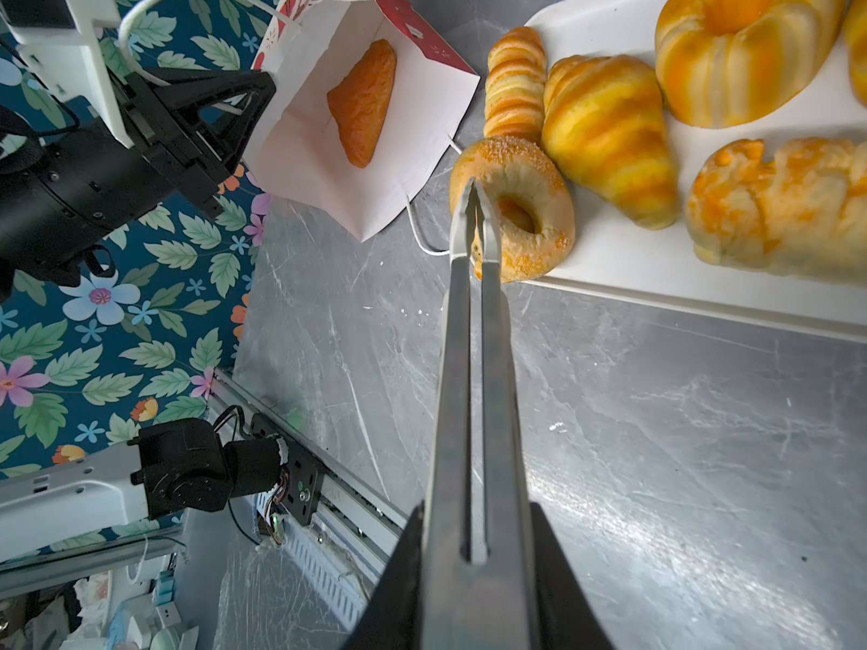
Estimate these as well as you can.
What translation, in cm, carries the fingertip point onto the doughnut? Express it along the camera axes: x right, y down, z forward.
(4.8, -12.8, 15.1)
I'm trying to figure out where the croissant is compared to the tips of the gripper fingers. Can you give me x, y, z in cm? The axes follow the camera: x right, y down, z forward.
(8.6, -15.4, 13.2)
